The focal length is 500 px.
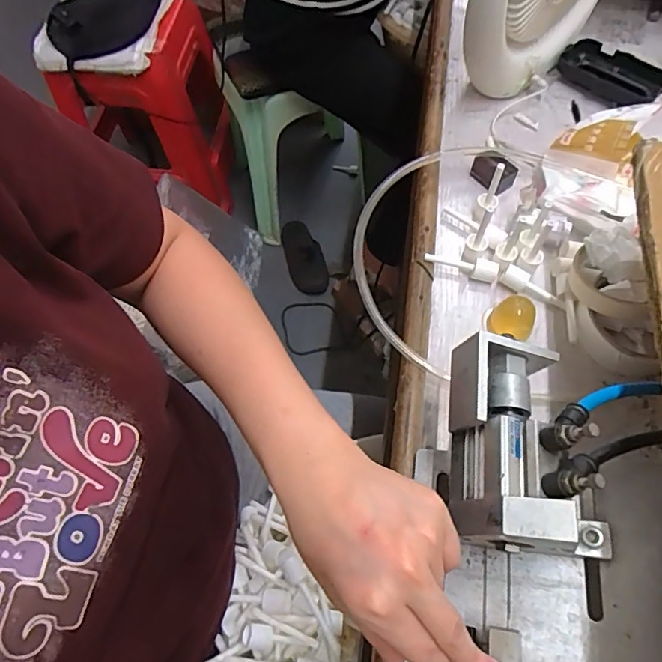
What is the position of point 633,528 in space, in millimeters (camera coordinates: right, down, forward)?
(183, 120, 305)

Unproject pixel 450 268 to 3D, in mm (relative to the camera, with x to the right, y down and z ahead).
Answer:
(110, -58, 464)

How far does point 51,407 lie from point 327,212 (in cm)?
135.2

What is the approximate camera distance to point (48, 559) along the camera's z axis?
0.22 metres

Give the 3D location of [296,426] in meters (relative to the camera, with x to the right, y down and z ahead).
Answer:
(-0.019, 0.054, 0.285)

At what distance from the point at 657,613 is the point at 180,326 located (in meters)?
0.33

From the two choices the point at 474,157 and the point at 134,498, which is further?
the point at 474,157

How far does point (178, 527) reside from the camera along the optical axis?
0.33 meters

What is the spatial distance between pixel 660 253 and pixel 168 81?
1.06m

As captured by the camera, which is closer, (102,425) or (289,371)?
(102,425)

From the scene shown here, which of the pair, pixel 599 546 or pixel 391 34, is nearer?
pixel 599 546

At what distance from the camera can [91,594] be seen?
24.5 centimetres

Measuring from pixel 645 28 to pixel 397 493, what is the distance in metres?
0.68

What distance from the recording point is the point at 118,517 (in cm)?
25.4

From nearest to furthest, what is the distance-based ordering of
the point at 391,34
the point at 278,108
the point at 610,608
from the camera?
the point at 610,608 < the point at 391,34 < the point at 278,108

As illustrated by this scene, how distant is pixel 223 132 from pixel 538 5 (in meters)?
0.99

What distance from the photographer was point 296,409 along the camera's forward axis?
0.957 feet

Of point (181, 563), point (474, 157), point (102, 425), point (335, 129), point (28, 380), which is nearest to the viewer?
point (28, 380)

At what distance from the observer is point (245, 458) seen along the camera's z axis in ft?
1.73

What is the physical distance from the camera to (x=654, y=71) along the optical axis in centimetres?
52.9

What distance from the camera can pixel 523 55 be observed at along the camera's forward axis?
52.4 cm

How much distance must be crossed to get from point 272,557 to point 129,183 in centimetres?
35.0

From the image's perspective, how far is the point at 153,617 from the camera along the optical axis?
0.30 m
